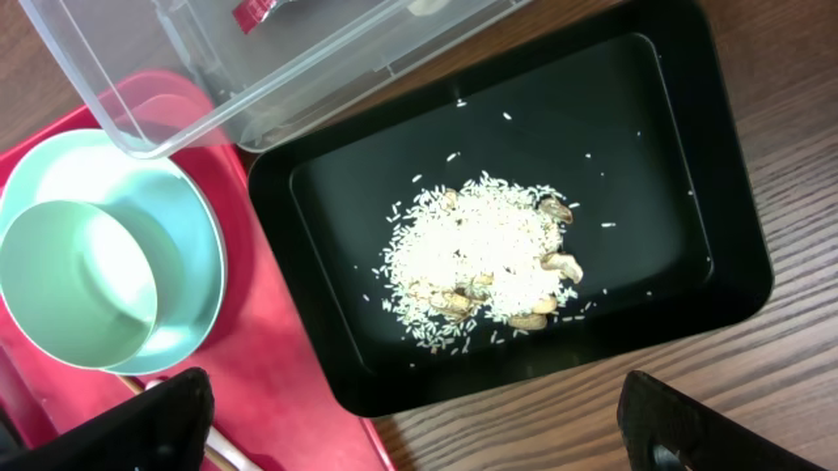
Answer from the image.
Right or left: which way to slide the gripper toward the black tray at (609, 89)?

right

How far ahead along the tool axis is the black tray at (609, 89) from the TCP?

200 mm

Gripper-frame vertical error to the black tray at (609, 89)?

up 45 mm

